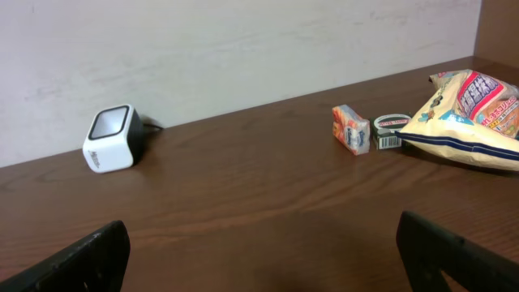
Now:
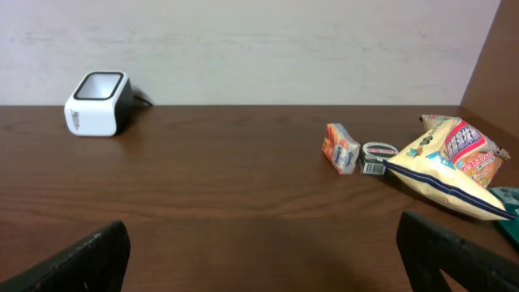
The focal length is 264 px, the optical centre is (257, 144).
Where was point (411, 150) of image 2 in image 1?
[422, 115]
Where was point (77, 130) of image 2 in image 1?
[98, 168]
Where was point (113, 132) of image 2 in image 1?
[131, 163]
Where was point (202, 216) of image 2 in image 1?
[226, 226]
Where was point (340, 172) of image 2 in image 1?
[356, 153]
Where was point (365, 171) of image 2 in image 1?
[381, 147]
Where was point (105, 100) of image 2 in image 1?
[117, 134]
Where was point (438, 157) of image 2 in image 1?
[452, 116]
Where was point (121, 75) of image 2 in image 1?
[127, 107]
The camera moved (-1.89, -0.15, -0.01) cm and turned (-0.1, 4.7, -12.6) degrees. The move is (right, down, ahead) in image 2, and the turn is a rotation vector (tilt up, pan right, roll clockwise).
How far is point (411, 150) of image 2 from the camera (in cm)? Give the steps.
Match in image 1: (422, 115)
Lens distortion: small
With the camera's turn undone = (422, 115) rotated by (0.1, -4.7, 12.6) degrees = (396, 149)
Disparity in x = 396 - 411 = -15 px
Pixels from centre = 396 - 257 = 139 px
Depth = (focal length * move right - pixels from centre * move ahead) / disparity = (264 * (-1.89) - 139 * (-0.01)) / (-15) = (-498.96 - (-1.39)) / (-15) = -497.57 / (-15) = 33.2 cm
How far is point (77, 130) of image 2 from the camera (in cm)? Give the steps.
Match in image 1: (98, 168)
Lens distortion: small
With the camera's turn undone = (98, 168) rotated by (0.1, -4.7, 12.6) degrees = (66, 129)
Disparity in x = 66 - 77 = -11 px
Pixels from centre = 66 - 257 = -191 px
Depth = (focal length * move right - pixels from centre * move ahead) / disparity = (264 * (-1.89) - (-191) * (-0.01)) / (-11) = (-498.96 - 1.91) / (-11) = -500.87 / (-11) = 45.5 cm
